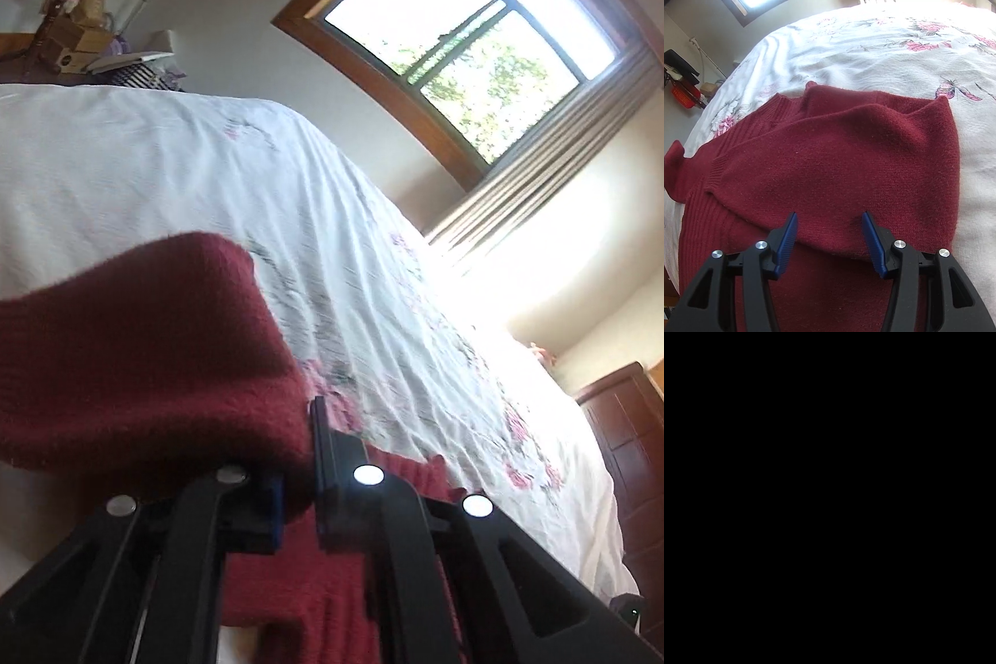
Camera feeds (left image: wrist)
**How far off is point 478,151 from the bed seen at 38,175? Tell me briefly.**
roughly 2012mm

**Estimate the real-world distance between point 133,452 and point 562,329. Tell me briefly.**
That's roughly 2425mm.

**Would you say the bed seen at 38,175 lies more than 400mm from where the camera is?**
no

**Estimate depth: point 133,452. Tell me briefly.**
83mm.

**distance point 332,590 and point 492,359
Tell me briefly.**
Best guess: 971mm.

